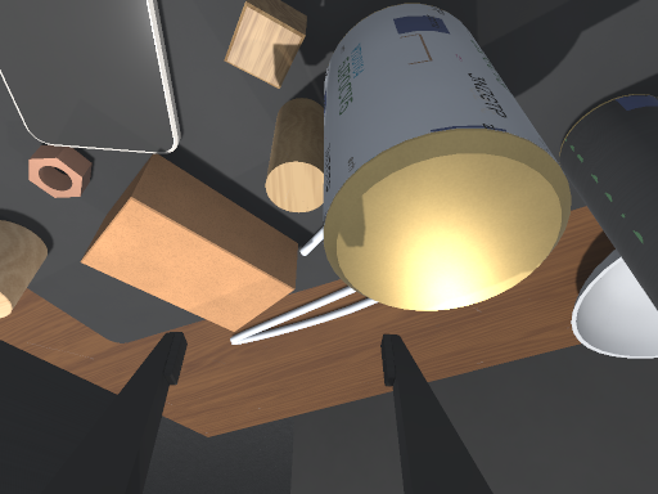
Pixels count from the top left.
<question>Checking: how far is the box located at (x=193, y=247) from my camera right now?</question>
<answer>About 22.5 centimetres.</answer>
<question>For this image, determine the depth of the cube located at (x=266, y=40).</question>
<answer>Roughly 16.4 centimetres from the viewpoint.</answer>
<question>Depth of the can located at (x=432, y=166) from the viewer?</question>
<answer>The can located at (x=432, y=166) sits about 10.6 centimetres away.</answer>
